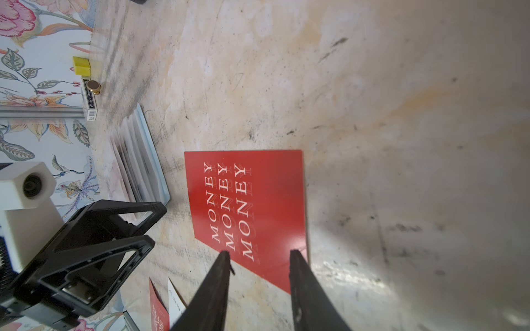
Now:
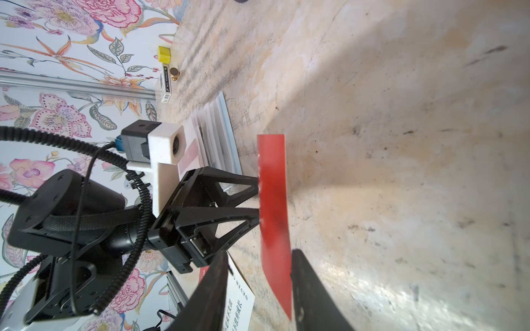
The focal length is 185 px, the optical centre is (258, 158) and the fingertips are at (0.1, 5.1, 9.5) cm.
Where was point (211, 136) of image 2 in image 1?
[132, 155]
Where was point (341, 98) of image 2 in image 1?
[235, 102]
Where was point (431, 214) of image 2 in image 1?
[318, 215]
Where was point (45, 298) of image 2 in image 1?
out of view
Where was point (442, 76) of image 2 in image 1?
[306, 72]
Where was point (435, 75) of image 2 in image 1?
[301, 71]
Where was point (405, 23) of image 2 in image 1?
[271, 18]
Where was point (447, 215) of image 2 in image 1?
[330, 214]
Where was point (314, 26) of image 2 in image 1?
[203, 27]
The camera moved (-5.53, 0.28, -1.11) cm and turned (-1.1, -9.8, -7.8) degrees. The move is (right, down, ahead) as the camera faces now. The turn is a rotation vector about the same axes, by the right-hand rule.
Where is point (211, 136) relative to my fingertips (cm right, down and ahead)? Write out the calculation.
Match in image 1: (132, 155)
Lens distortion: small
Corrected for the turn = (132, 155) rotated by (1.1, 9.8, 7.8) degrees = (175, 138)
Disparity in x = 175 - 211 = -36 px
Pixels from centre = 175 - 258 = -83 px
Depth = (focal length * move right - pixels from centre * move ahead) / disparity = (185 * (-5.53) - (-83) * (-1.11)) / (-36) = (-1023.05 - 92.13) / (-36) = -1115.18 / (-36) = 31.0 cm
Right of the camera ≈ -7.9 cm
Down from the camera ≈ -3.5 cm
Offset = (right, down, depth) - fingertips = (-7.9, -3.5, 31.0) - (0.1, 5.1, 9.5) = (-8.0, -8.6, 21.5) cm
Between the fingers? no
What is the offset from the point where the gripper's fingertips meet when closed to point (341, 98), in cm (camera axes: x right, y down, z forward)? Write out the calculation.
Match in image 1: (235, 102)
Lens distortion: small
Corrected for the turn = (235, 102) rotated by (1.1, 9.8, 7.8) degrees = (275, 98)
Disparity in x = 275 - 341 = -66 px
Pixels from centre = 275 - 258 = 17 px
Depth = (focal length * move right - pixels from centre * move ahead) / disparity = (185 * (-5.53) - 17 * (-1.11)) / (-66) = (-1023.05 - (-18.87)) / (-66) = -1004.18 / (-66) = 15.2 cm
Right of the camera ≈ 6.8 cm
Down from the camera ≈ -4.6 cm
Offset = (right, down, depth) - fingertips = (6.8, -4.6, 15.2) - (0.1, 5.1, 9.5) = (6.7, -9.7, 5.7) cm
Between the fingers? no
